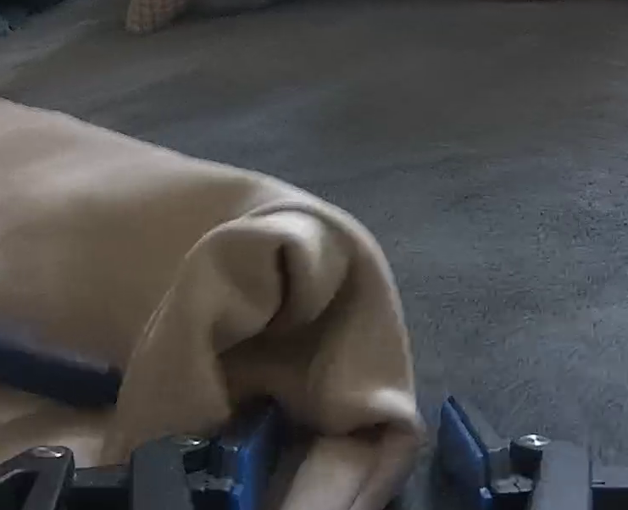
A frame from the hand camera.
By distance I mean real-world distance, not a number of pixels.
The estimated distance from the point at (546,37) to the point at (245,163) is 23.7cm.
The camera's distance to the point at (245,163) comes out to 30.3cm.
The camera's distance to the point at (546,37) comes out to 39.6cm.
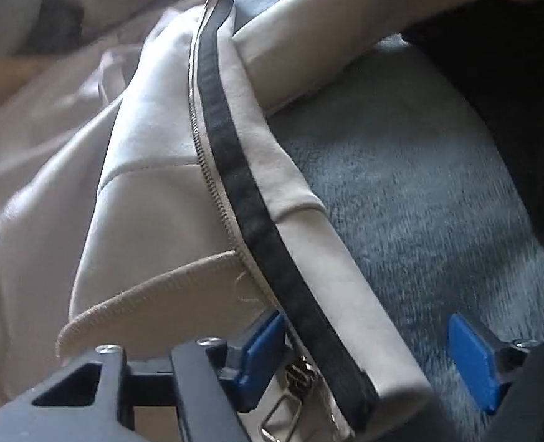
The estimated distance from the point at (180,108) to the point at (339,176) is 8.1cm.
The camera's distance to the point at (225,432) comes out to 6.7cm.
The camera's distance to the point at (510,362) comes out to 8.7cm.
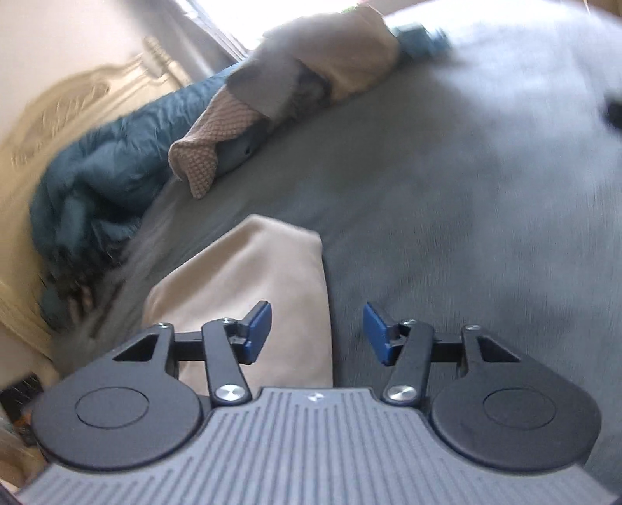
The estimated distance from the point at (220,200) to the point at (300,222) is 27.7cm.
The camera's distance to the point at (185,39) comes out to 167.6cm.
The camera's distance to the point at (150,307) comes out to 28.7cm.
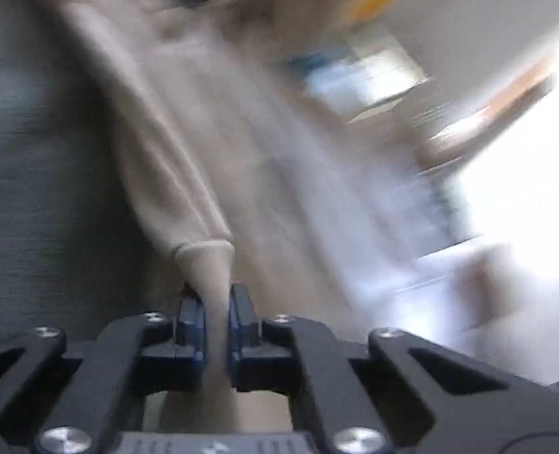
The estimated distance from the point at (481,44) to the point at (402,38) is 53.1cm.
The camera's distance to the point at (199,261) comes out to 14.3cm.
The camera's distance to the point at (481,44) comes out to 248.7cm.
